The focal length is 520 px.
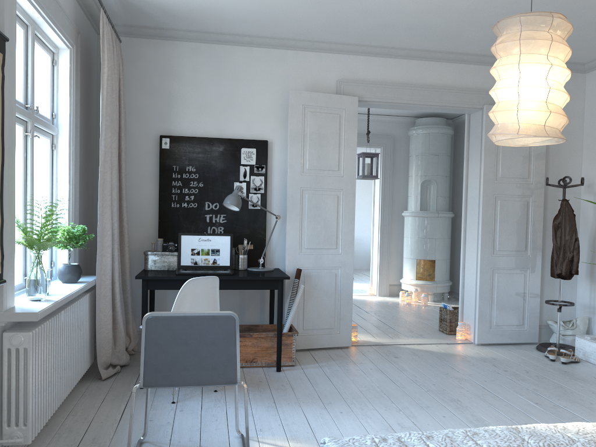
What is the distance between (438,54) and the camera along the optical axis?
4.88 meters

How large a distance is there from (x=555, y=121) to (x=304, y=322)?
9.82 feet

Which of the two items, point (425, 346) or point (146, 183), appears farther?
point (425, 346)

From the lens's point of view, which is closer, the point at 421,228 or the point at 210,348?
the point at 210,348

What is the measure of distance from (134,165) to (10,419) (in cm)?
255

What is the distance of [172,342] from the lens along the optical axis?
7.58ft

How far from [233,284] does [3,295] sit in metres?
1.81

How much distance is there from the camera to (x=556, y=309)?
529cm

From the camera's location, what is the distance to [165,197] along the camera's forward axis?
14.9ft

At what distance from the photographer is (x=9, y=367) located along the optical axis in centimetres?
249

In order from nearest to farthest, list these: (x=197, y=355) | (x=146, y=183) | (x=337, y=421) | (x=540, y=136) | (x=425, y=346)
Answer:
(x=540, y=136) < (x=197, y=355) < (x=337, y=421) < (x=146, y=183) < (x=425, y=346)

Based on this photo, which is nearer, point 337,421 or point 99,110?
point 337,421

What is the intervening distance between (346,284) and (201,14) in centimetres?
264

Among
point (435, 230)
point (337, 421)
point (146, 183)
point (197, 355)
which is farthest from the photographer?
point (435, 230)

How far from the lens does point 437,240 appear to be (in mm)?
7598

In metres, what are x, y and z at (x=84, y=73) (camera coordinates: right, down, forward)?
(-1.65, -1.24, 3.99)

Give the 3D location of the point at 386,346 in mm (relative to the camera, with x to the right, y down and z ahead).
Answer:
(850, 1090, 4976)

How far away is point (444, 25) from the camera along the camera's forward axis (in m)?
4.22

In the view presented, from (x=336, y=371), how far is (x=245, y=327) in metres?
0.87

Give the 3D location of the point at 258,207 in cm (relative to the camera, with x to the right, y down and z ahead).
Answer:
(-36, -23, 467)

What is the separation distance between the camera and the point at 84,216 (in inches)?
160

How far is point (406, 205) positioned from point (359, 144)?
1229 millimetres

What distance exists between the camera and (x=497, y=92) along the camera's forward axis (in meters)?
2.30
